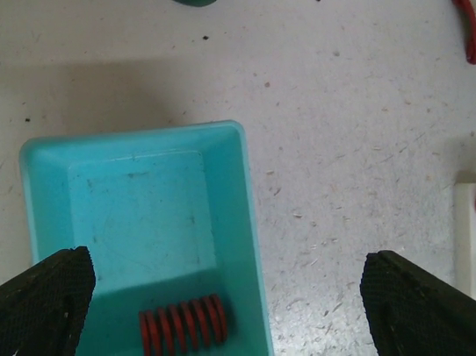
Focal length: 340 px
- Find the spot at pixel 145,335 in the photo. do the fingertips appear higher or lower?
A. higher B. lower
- A
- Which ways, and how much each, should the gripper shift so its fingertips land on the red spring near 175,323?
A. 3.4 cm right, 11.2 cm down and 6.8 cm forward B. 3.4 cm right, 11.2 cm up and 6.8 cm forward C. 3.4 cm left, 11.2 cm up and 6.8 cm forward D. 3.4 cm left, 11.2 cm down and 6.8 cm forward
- D
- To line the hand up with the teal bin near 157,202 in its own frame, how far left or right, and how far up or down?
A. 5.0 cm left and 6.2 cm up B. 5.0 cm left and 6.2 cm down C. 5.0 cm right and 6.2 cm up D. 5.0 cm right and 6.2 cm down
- B
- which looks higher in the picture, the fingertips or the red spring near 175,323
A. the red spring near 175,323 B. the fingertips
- B
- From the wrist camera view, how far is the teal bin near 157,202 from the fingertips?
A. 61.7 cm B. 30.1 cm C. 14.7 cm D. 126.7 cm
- C
